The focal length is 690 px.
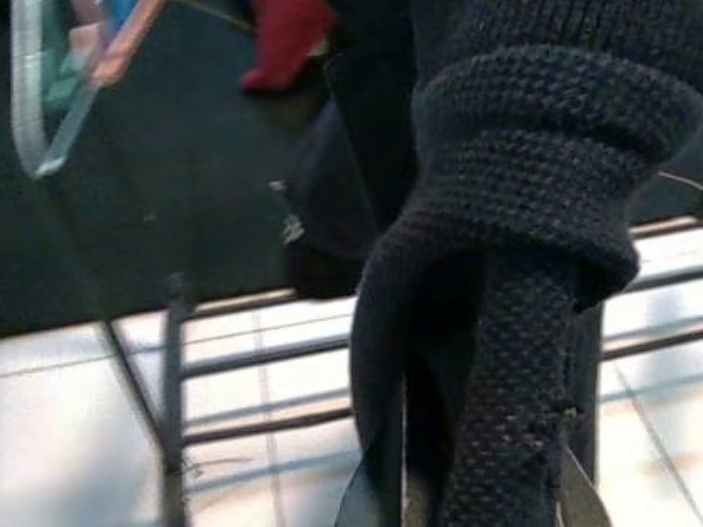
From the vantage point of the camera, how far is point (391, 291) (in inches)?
3.10

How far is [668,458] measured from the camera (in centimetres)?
96.8

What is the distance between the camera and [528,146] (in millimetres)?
69

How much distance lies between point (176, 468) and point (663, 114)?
89.3cm

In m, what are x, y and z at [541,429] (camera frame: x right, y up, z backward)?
(0.018, -0.016, -0.064)

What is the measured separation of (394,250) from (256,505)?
3.194 feet

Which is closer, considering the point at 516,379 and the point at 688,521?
the point at 516,379

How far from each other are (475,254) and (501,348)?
0.011 metres

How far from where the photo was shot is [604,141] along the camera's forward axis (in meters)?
0.070

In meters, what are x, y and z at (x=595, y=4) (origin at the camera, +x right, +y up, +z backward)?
(0.025, 0.027, -0.070)

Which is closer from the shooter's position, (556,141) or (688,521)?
(556,141)

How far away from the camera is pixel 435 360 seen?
3.15 inches

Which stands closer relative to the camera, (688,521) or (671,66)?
(671,66)

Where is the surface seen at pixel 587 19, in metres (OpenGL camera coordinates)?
(0.025, 0.026, -0.071)

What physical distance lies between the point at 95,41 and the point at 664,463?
92.1 centimetres

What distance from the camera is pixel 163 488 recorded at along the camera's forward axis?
0.878 m

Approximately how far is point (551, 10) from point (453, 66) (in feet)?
0.040

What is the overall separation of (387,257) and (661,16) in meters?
0.039

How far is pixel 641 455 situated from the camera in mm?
974

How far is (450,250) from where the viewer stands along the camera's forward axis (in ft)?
0.235

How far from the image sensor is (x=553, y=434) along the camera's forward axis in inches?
2.51
